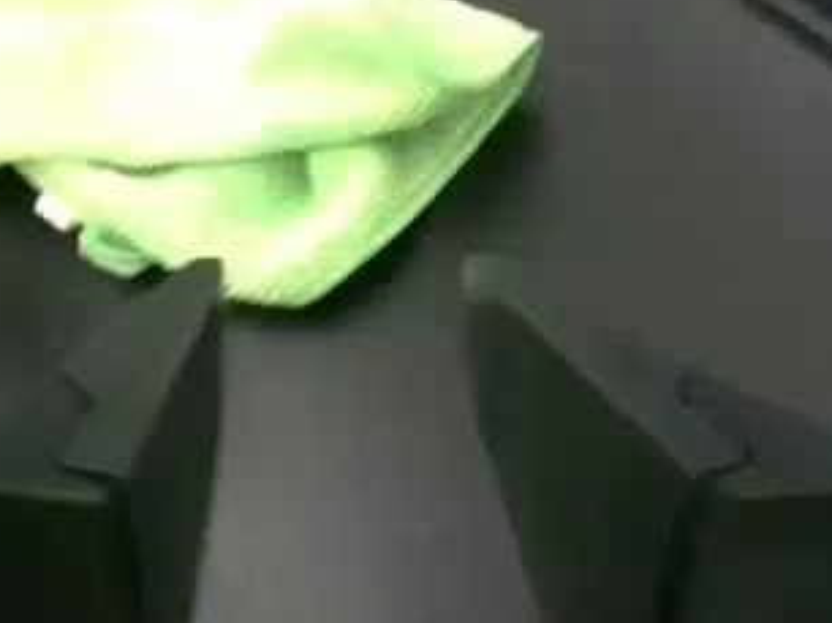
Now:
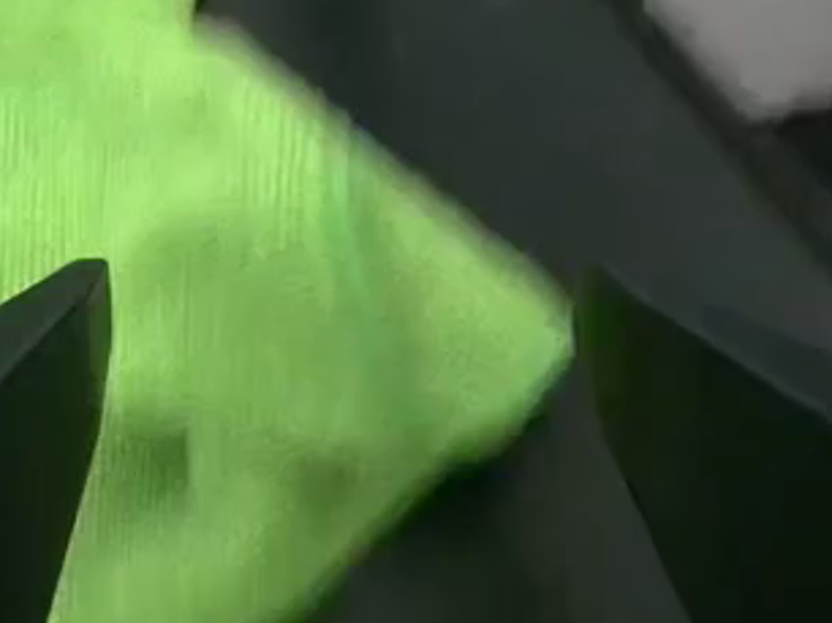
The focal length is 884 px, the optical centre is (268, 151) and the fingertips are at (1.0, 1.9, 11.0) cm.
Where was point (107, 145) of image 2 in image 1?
[214, 13]
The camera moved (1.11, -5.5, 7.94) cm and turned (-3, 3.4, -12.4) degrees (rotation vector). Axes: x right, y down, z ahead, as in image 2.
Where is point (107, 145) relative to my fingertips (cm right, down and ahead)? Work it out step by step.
Same point in image 1: (214, 13)
Lens distortion: small
Corrected for the turn = (214, 13) rotated by (3, -3.4, 12.4) degrees = (197, -49)
Shift in y = -49 - 145 = -194 px
Pixels from centre = -49 - 151 = -200 px
Depth = (focal length × move down - pixels from centre × move ahead) / shift = (884 × (-5.5) - (-200) × 7.94) / (-194) = (-4862 - (-1588)) / (-194) = -3274 / (-194) = 16.9 cm
Right of the camera = (x - centre x) × depth / focal length = (107 - 268) × 16.9 / 884 = -3.1 cm
Down from the camera = (y - centre y) × depth / focal length = (145 - 151) × 16.9 / 884 = -0.1 cm
From the fingertips = (right, down, depth) - fingertips = (-3.1, -0.1, 16.9) - (1.0, 1.9, 11.0) = (-4.1, -2.0, 5.9) cm
Between the fingers? no
